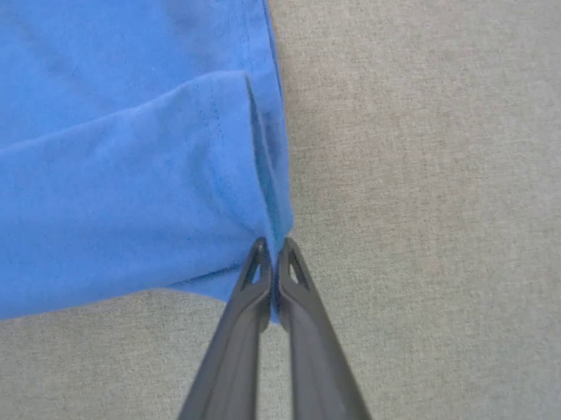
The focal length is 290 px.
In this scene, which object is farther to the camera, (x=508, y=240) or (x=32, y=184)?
(x=508, y=240)

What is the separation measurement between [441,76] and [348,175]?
87 millimetres

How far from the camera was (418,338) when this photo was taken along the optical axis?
159mm

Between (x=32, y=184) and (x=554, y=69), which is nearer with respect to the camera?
(x=32, y=184)

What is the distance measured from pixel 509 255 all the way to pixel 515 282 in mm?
15

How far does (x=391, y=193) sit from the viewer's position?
164 millimetres

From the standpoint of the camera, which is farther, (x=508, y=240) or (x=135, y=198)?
(x=508, y=240)

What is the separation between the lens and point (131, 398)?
0.156 m

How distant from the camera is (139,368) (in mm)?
157

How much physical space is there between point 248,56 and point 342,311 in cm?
15.2

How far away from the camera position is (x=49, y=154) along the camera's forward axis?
0.452 feet

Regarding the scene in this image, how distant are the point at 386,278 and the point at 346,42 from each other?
143 mm

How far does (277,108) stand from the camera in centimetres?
15.4

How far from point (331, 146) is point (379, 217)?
0.049 m

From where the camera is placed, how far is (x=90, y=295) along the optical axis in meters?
0.148

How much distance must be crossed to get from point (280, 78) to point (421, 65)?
0.089m

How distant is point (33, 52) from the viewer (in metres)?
0.160

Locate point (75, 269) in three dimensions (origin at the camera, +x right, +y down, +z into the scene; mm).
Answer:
(-105, 30, 144)

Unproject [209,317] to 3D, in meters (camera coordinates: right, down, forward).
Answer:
(-0.039, 0.060, 0.158)

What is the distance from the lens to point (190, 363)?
0.158 metres

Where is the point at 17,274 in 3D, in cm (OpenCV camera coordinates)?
(-13.5, 3.3, 14.2)
